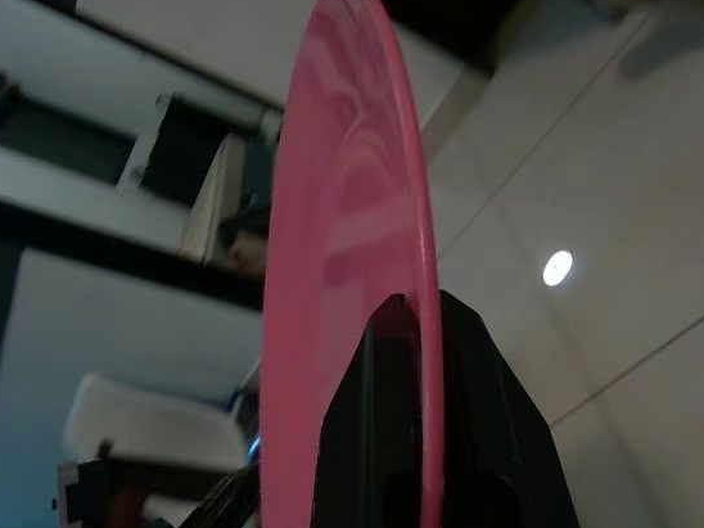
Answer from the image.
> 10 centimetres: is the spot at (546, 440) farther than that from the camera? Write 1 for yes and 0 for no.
0
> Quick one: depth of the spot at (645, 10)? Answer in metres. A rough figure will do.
0.99 metres, roughly.
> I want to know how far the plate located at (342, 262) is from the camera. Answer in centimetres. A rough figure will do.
That's 18 centimetres.
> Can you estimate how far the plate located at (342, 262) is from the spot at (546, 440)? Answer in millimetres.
About 113 millimetres.
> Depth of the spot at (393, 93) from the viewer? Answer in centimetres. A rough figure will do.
8 centimetres, roughly.
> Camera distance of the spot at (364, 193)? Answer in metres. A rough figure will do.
Roughly 0.16 metres from the viewpoint.
